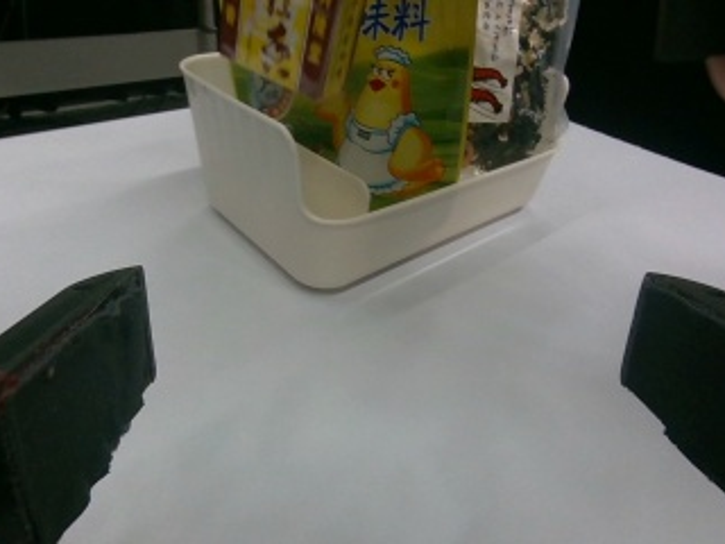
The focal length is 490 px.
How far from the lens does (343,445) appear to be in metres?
0.196

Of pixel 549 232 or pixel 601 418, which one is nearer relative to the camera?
pixel 601 418

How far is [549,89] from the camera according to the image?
32.6 centimetres

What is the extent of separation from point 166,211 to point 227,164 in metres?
0.073

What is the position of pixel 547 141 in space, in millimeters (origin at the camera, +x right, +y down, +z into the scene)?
(125, -88, 339)

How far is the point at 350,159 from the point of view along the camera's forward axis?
0.906 feet

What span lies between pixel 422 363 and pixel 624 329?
0.402 feet

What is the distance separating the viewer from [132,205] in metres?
0.319

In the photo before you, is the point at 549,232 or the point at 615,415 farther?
the point at 549,232

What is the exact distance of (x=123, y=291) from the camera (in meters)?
0.077

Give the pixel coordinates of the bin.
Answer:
(316, 214)

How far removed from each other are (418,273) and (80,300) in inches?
9.26

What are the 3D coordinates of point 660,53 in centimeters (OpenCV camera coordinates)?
(9.4, -6.9, 15.8)

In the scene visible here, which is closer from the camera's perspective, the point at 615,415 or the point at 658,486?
the point at 658,486

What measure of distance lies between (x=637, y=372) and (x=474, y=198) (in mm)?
226

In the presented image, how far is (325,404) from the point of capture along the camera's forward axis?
211 millimetres

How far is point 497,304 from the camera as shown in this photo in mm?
281

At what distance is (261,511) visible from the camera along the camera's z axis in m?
0.171
